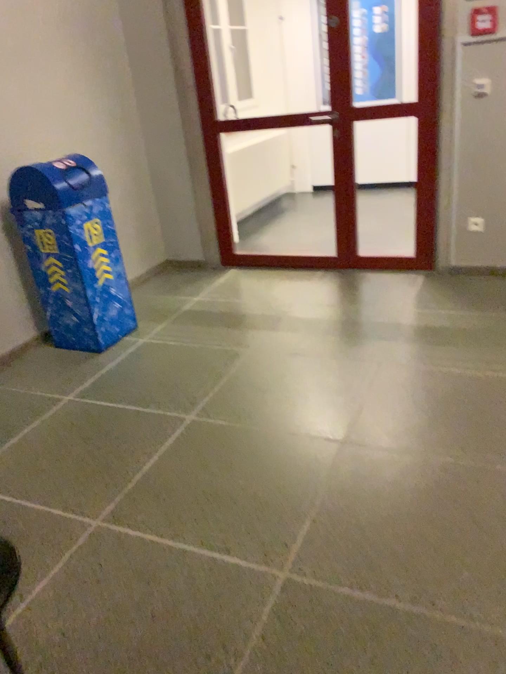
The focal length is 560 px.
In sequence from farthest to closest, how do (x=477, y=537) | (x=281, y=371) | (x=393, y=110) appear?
1. (x=393, y=110)
2. (x=281, y=371)
3. (x=477, y=537)

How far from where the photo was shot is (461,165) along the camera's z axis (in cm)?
348

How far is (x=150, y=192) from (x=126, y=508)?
9.94 feet

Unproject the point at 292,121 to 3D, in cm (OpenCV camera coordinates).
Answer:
(29, -147, 394)

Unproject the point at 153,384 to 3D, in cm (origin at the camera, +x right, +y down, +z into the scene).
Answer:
(-51, 28, 288)

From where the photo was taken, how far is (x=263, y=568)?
5.66 ft

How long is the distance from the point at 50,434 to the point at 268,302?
1745 millimetres

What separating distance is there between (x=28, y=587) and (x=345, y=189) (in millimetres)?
3009

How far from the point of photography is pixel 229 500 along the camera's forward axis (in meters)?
2.03

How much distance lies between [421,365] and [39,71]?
9.20 feet

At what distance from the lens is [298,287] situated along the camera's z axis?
13.3 ft

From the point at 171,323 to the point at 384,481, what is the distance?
1.95 meters

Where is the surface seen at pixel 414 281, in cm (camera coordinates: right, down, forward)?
(110, -33, 380)

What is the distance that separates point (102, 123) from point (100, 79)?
0.29m

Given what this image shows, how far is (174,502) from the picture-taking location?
205 cm

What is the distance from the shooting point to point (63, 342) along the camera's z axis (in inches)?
131

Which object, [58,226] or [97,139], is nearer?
[58,226]

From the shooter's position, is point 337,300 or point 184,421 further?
point 337,300

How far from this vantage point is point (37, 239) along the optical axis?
10.3 feet

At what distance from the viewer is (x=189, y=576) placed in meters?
1.74

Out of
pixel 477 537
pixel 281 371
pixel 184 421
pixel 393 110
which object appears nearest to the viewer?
pixel 477 537

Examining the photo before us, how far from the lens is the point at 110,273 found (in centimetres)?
334

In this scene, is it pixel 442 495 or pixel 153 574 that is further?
pixel 442 495
